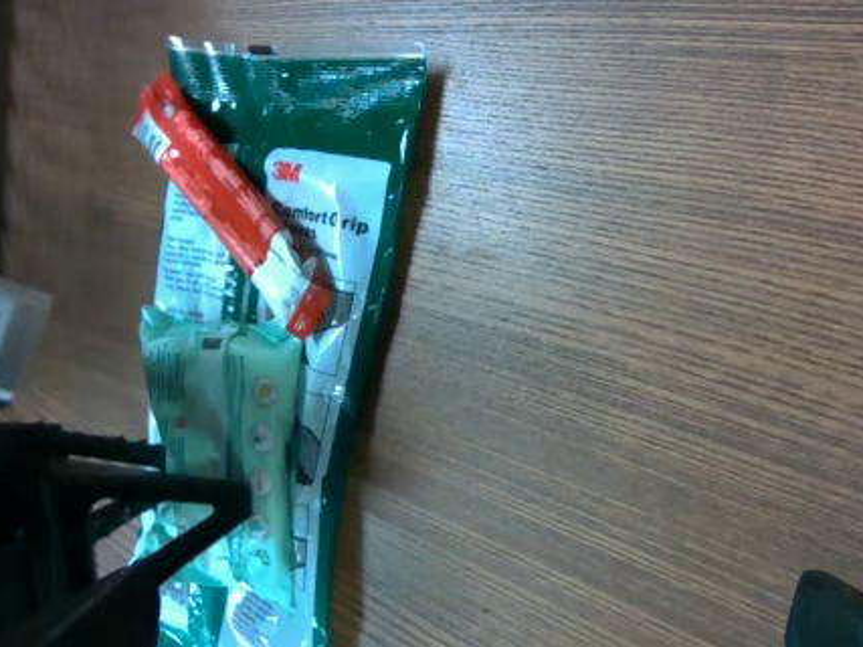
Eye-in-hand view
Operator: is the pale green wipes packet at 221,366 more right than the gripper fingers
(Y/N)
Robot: N
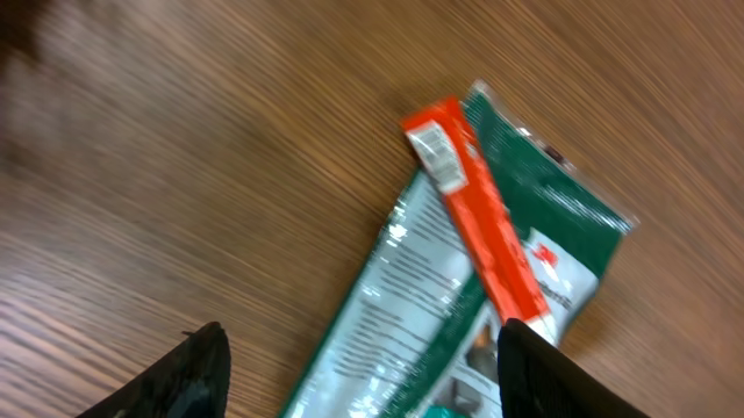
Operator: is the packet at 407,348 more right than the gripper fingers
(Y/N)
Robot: Y
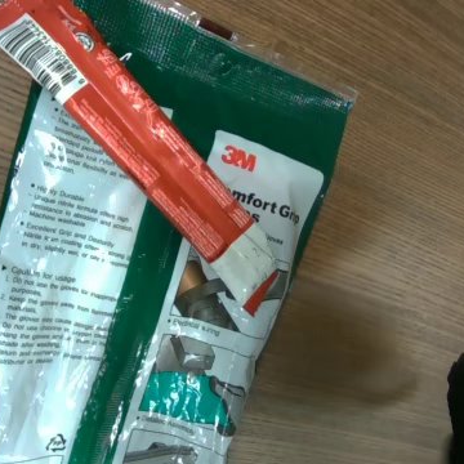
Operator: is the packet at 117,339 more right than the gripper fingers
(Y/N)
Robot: N
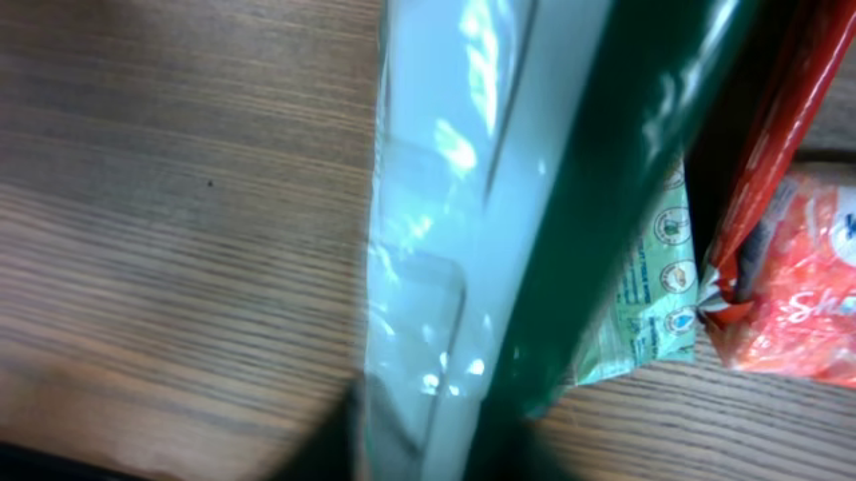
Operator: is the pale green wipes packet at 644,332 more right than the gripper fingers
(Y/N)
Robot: Y
